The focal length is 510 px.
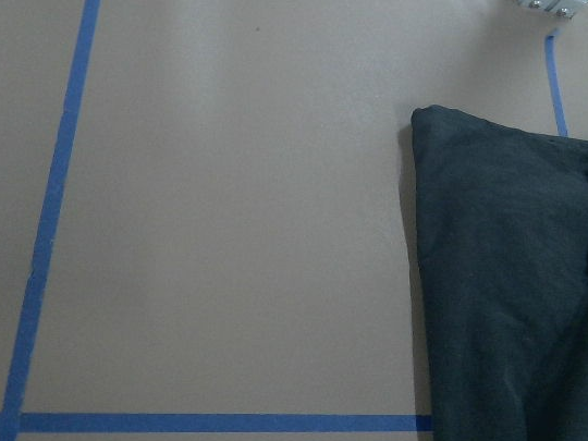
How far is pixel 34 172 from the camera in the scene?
1.028 feet

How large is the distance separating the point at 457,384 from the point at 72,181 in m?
0.280

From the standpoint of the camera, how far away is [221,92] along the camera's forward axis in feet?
1.204

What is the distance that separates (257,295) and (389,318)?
92 millimetres

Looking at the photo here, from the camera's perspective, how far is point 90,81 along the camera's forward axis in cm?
34.3

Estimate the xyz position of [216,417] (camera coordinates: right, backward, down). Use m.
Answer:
(-0.045, -0.294, 0.114)

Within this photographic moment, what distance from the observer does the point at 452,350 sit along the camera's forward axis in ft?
1.117

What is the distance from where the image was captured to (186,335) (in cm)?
30.5

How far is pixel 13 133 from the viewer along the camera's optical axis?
0.318m

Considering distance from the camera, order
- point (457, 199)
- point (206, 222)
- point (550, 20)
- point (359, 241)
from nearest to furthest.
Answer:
point (206, 222) → point (359, 241) → point (457, 199) → point (550, 20)

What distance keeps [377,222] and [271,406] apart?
0.480ft

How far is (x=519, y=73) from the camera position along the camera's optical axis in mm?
457

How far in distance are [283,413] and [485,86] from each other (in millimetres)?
320

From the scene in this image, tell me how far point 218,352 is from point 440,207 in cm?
19.3

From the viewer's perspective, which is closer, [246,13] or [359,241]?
[359,241]

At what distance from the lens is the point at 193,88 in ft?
1.187

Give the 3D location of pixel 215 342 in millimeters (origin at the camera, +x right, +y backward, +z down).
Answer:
(-48, -308, 74)

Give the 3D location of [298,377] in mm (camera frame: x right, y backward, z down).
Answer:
(3, -314, 97)

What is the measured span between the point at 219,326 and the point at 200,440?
0.213 ft

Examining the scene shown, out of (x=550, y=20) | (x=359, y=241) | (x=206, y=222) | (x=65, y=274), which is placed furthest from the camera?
(x=550, y=20)

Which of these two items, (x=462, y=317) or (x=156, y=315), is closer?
(x=156, y=315)

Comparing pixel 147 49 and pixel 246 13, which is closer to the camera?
pixel 147 49

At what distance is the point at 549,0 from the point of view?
18.74 inches
